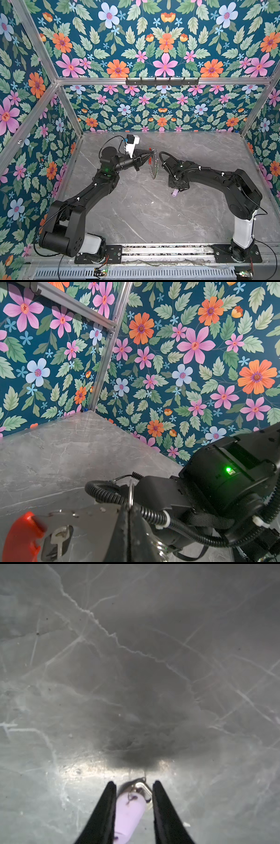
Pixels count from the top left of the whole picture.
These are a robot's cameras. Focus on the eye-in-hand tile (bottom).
**Question:** How far does the arm still need to advance before the fingertips are even with the lilac-tagged key seen at (129, 816)? I need it in meters.
**Answer:** 0.006

**Question:** Tell me whether the lilac-tagged key seen at (129, 816) is above or below the gripper axis in the wrist view, and how far. I need it in meters. Use signs: + is down.
**Answer:** 0.037

**Question:** Side offset from my fingertips to the lilac-tagged key seen at (129, 816)? I need it in meters. Use signs: + is right.
**Answer:** -0.002

